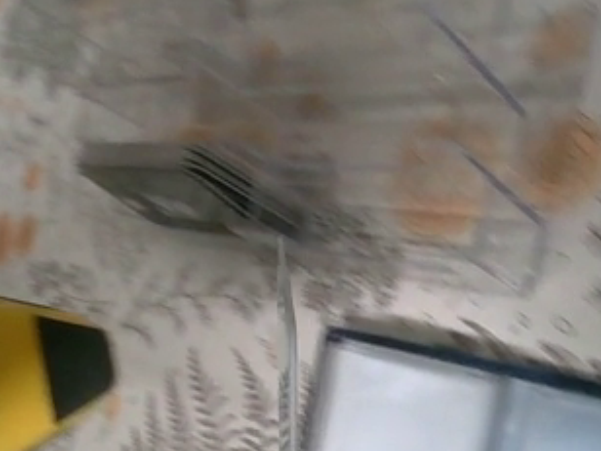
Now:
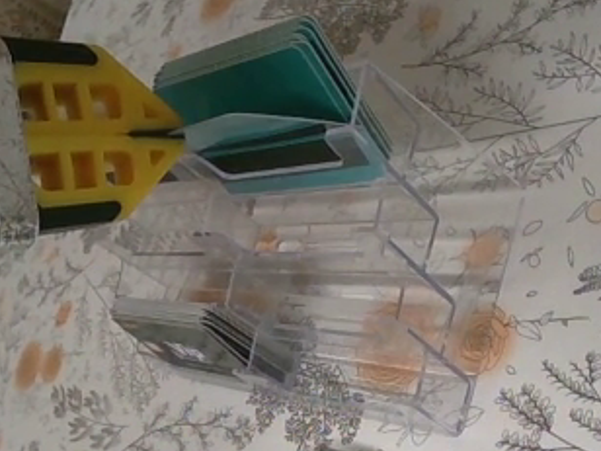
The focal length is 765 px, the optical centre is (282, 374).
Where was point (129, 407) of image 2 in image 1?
[116, 279]
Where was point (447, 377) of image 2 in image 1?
[515, 220]
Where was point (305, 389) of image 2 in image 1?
[325, 244]
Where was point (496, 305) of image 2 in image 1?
[581, 112]
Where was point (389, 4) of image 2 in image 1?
out of view
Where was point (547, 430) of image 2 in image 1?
out of view
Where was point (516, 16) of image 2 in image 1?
out of view
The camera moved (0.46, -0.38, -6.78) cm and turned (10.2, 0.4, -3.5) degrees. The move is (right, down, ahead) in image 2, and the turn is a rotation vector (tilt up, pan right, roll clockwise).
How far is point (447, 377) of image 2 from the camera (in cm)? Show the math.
Match in image 1: (515, 220)
Lens distortion: small
Corrected for the turn = (515, 220) rotated by (-10.2, -0.4, 3.5) degrees = (510, 372)
Shift in x = 510 - 447 = 63 px
Pixels from centre = 510 - 282 = 228 px
Depth = (focal length * move right - pixels from centre * move ahead) / shift = (765 * 0.46 - 228 * (-6.78)) / 63 = (351.9 - (-1545.84)) / 63 = 1897.74 / 63 = 30.1 cm
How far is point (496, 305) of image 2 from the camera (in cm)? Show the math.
Match in image 1: (581, 112)
Lens distortion: small
Corrected for the turn = (581, 112) rotated by (-10.2, -0.4, 3.5) degrees = (573, 275)
Shift in x = 573 - 496 = 77 px
Pixels from centre = 573 - 282 = 291 px
Depth = (focal length * move right - pixels from centre * move ahead) / shift = (765 * 0.46 - 291 * (-6.78)) / 77 = (351.9 - (-1972.98)) / 77 = 2324.88 / 77 = 30.2 cm
